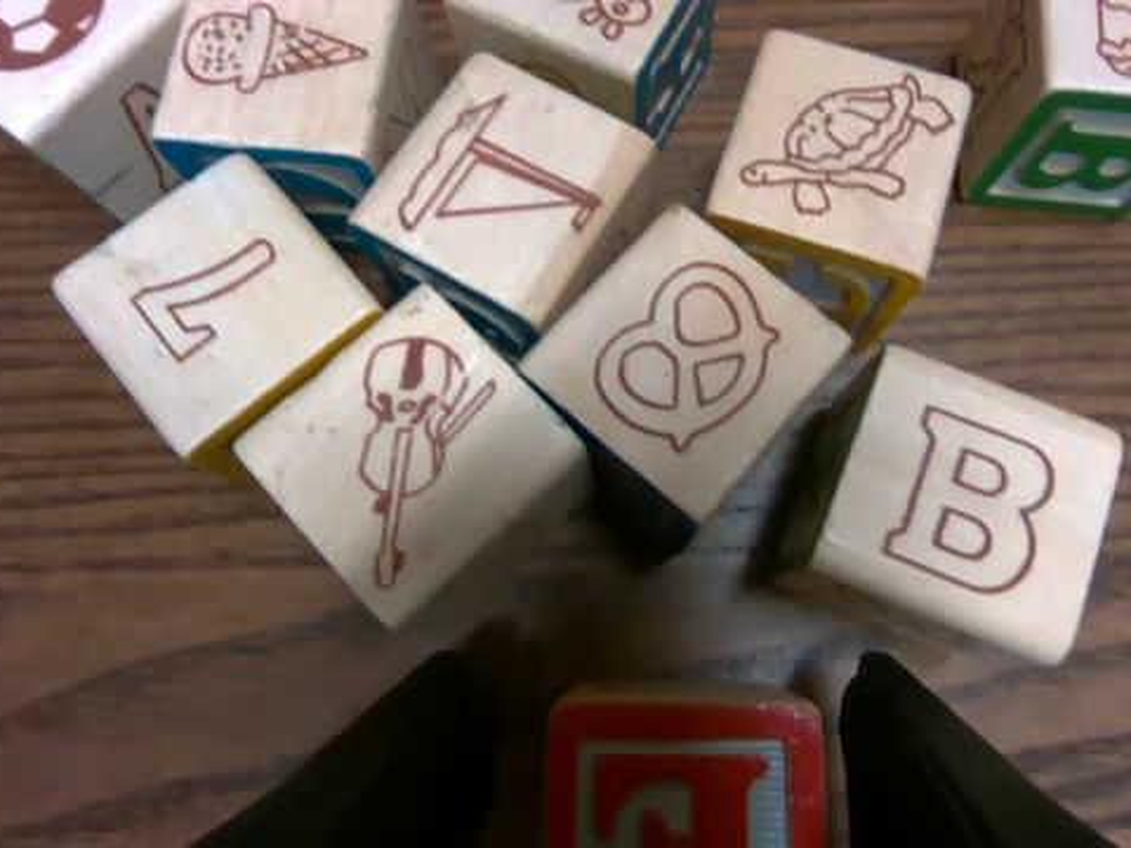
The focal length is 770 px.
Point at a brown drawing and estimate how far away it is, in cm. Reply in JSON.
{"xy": [682, 363], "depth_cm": 9.2}
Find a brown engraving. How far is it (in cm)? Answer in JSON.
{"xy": [163, 302], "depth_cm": 9.3}
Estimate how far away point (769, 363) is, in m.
0.092
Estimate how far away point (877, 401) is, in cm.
9.1
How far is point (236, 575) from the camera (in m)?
0.115
